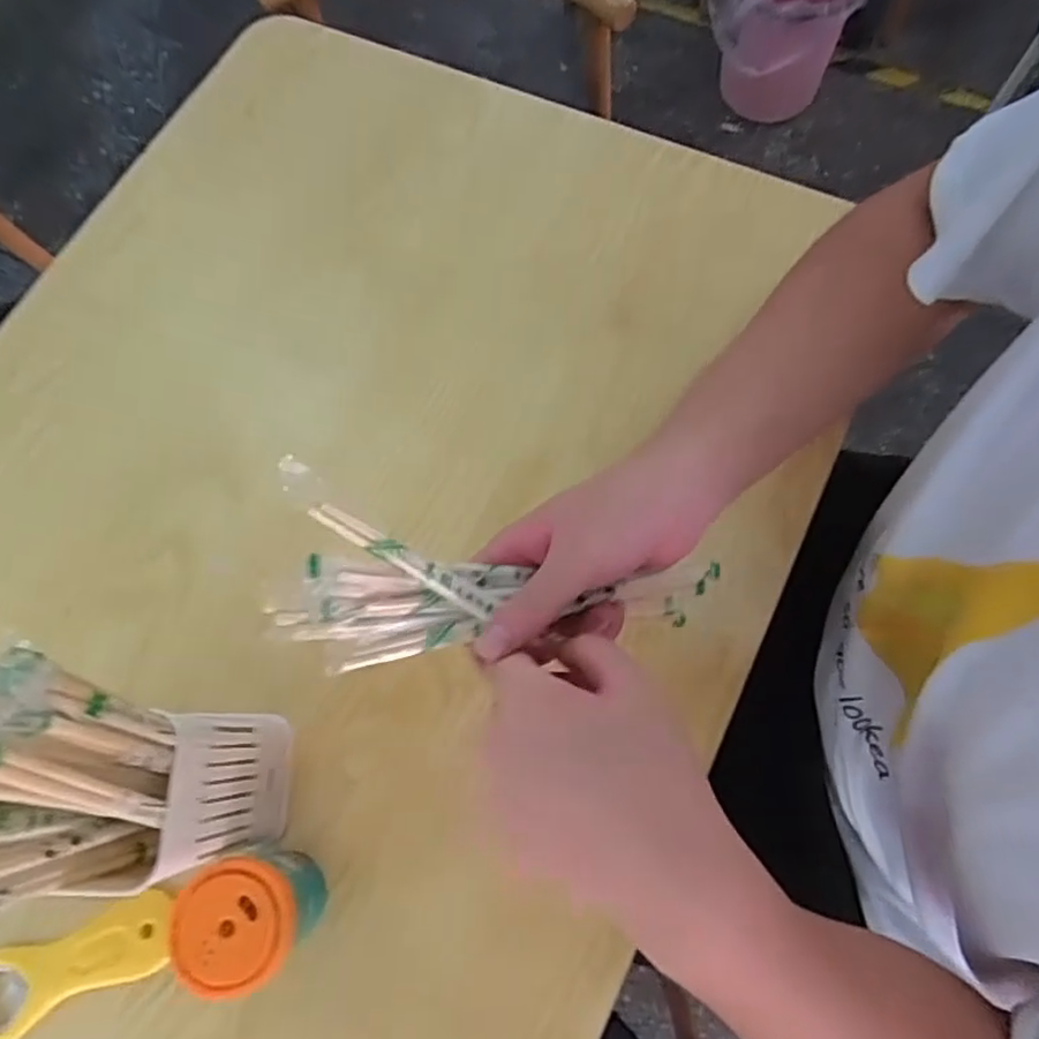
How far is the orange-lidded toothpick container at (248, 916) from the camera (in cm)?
37.2
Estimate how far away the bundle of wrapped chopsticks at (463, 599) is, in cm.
34.7
